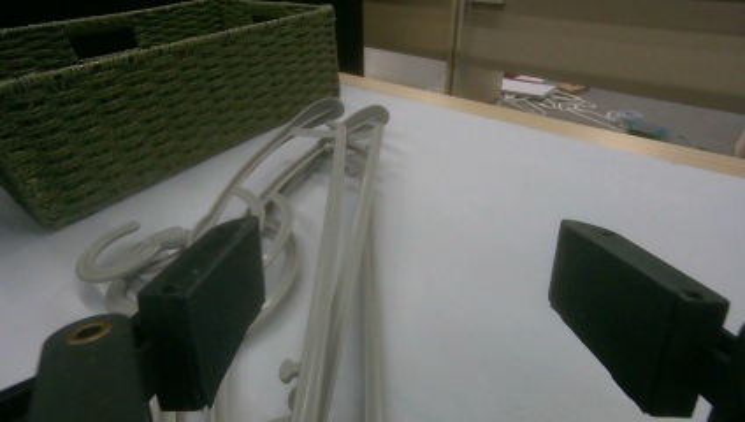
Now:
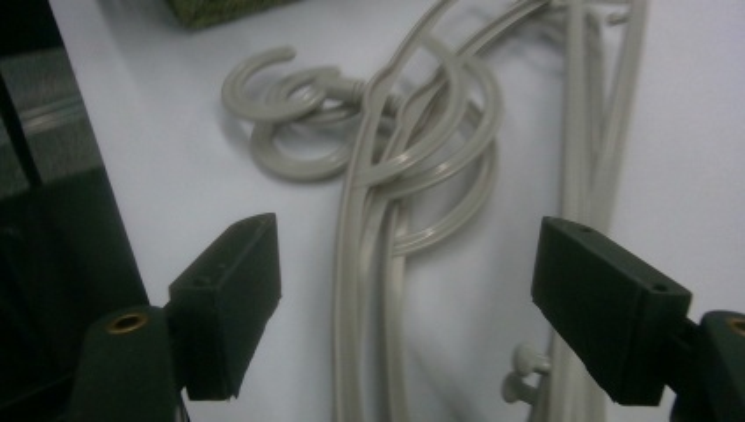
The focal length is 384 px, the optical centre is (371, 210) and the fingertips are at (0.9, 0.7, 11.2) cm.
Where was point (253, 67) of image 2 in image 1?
[106, 242]
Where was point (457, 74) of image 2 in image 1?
[260, 213]
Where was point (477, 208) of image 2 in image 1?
[290, 284]
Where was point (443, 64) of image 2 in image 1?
[250, 207]
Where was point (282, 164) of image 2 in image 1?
[131, 308]
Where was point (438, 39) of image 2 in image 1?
[247, 189]
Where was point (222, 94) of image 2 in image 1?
[76, 269]
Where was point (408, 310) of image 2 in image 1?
[241, 383]
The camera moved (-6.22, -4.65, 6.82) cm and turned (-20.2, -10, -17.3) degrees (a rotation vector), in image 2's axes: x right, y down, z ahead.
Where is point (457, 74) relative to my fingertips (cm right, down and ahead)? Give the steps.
Match in image 1: (260, 213)
Lens distortion: small
Without the rotation = (260, 213) rotated by (20.2, 10, 17.3) degrees = (349, 51)
Parallax in x = 349 - 457 = -108 px
Pixels from centre = 349 - 371 = -22 px
Depth = (focal length × move right - pixels from centre × move ahead) / parallax = (384 × (-6.22) - (-22) × 6.82) / (-108) = (-2388.48 - (-150.04)) / (-108) = -2238.44 / (-108) = 20.7 cm
Right of the camera = (x - centre x) × depth / focal length = (457 - 371) × 20.7 / 384 = 4.6 cm
Down from the camera = (y - centre y) × depth / focal length = (74 - 210) × 20.7 / 384 = -7.3 cm
From the fingertips = (right, down, depth) - fingertips = (4.6, -7.3, 20.7) - (0.9, 0.7, 11.2) = (3.7, -8.0, 9.5) cm
Between the fingers? no
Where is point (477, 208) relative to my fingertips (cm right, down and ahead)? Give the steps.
Match in image 1: (290, 284)
Lens distortion: small
Without the rotation = (290, 284) rotated by (20.2, 10, 17.3) degrees = (360, 132)
Parallax in x = 360 - 477 = -117 px
Pixels from centre = 360 - 371 = -11 px
Depth = (focal length × move right - pixels from centre × move ahead) / parallax = (384 × (-6.22) - (-11) × 6.82) / (-117) = (-2388.48 - (-75.02)) / (-117) = -2313.46 / (-117) = 19.8 cm
Right of the camera = (x - centre x) × depth / focal length = (477 - 371) × 19.8 / 384 = 5.5 cm
Down from the camera = (y - centre y) × depth / focal length = (208 - 210) × 19.8 / 384 = -0.1 cm
From the fingertips = (right, down, depth) - fingertips = (5.5, -0.1, 19.8) - (0.9, 0.7, 11.2) = (4.6, -0.8, 8.6) cm
Between the fingers? no
